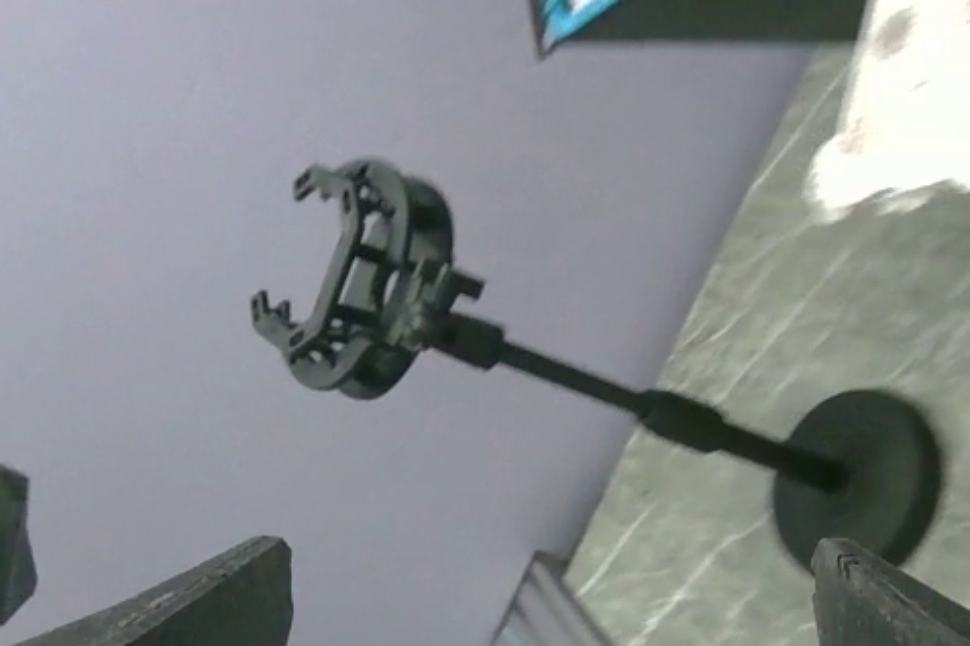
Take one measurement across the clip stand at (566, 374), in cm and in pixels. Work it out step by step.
Actual span ≈ 31.1 cm
Edges: (330, 267), (922, 536)
Span in the image = sqrt((922 - 330)^2 + (536 - 267)^2) = 650 px
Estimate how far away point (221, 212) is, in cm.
56.7
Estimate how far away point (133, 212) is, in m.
0.55
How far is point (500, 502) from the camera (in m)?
0.73
